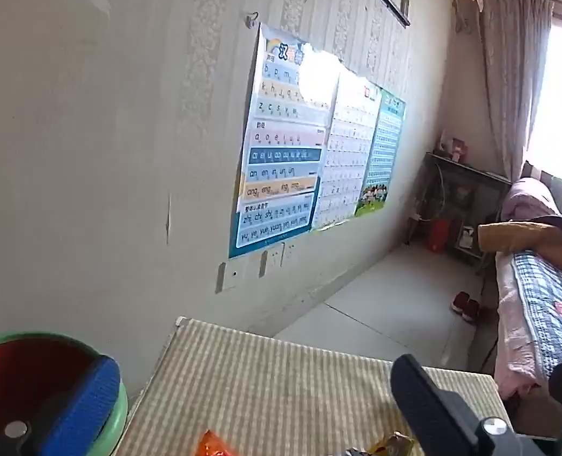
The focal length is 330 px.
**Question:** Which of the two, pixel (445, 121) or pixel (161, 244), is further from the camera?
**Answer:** pixel (445, 121)

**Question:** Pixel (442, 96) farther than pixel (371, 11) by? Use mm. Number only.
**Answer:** 1123

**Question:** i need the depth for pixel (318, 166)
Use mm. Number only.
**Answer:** 1046

